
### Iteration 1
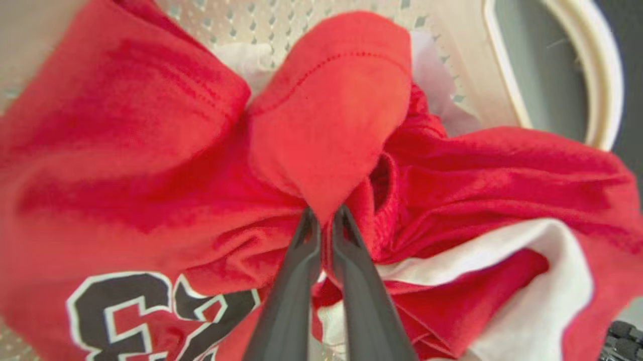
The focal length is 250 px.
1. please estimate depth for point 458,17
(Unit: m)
0.122 m
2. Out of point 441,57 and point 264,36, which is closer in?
point 441,57
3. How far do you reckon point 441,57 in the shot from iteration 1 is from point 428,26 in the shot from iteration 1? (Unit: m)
0.019 m

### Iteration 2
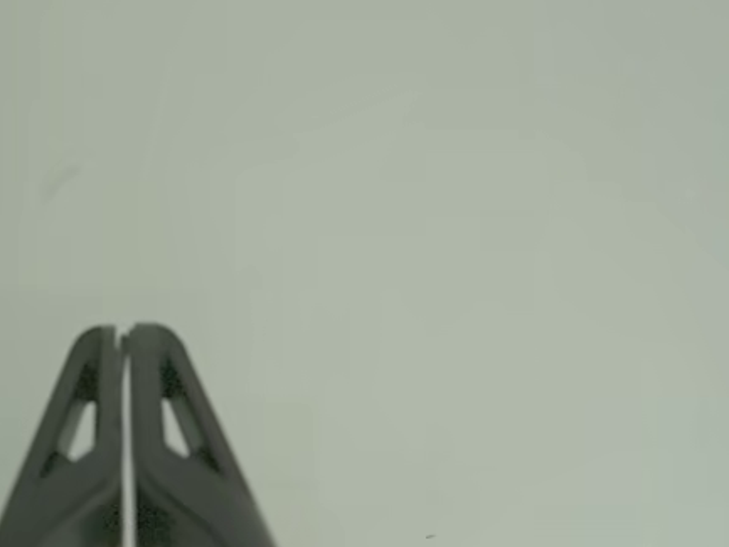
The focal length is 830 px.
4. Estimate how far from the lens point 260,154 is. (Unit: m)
0.592 m

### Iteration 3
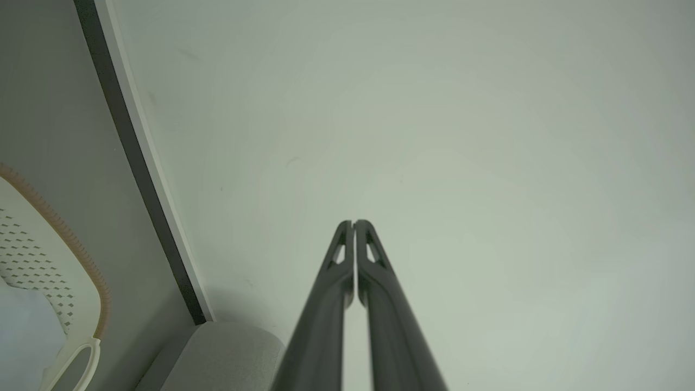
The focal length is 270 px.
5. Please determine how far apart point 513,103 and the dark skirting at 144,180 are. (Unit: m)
0.819 m
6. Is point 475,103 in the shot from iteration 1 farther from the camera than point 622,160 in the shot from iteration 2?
no
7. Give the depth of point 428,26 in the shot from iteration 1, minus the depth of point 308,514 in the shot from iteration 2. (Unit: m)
-0.619 m
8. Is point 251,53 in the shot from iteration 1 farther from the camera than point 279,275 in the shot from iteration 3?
no
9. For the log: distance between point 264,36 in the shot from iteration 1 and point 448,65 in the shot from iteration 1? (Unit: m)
0.122 m
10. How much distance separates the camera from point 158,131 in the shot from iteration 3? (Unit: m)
0.555 m
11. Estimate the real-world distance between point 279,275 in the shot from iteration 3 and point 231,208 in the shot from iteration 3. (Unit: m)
0.231 m
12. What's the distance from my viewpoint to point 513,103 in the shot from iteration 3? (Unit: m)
0.513 m
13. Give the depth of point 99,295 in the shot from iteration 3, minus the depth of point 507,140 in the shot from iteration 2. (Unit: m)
-0.254 m
